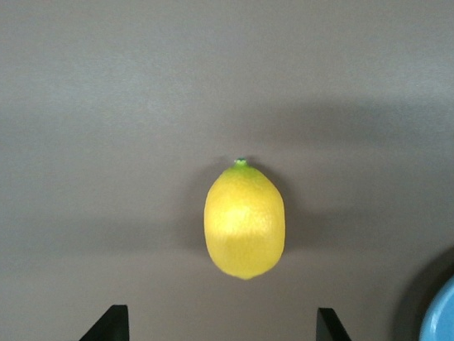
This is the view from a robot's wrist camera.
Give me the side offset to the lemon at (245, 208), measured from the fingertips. To line the gripper up with the lemon at (245, 208), it needs to move 1.2 cm right.
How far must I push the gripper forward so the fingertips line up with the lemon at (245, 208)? Moving straight along its axis, the tool tip reaches the level of the lemon at (245, 208) after 6.0 cm.
